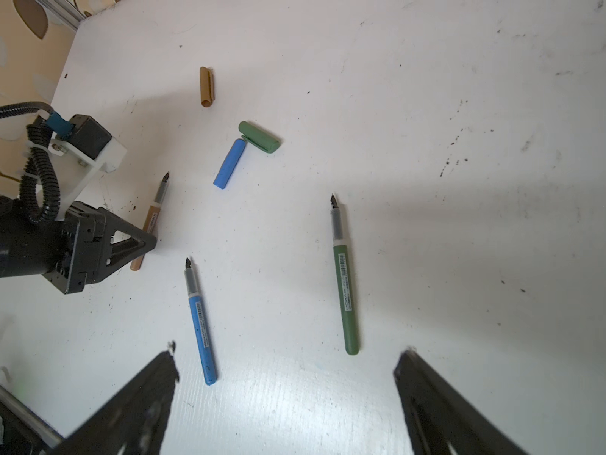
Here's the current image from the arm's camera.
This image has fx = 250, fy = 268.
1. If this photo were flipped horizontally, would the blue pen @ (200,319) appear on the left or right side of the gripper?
right
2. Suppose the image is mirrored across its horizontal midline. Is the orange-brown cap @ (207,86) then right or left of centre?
left
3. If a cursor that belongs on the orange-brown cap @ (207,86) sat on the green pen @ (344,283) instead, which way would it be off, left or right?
right
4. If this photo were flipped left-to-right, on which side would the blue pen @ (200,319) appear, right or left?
right
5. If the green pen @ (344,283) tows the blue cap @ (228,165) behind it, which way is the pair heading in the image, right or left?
right
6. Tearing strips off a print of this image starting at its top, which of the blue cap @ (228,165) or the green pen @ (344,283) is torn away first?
the blue cap
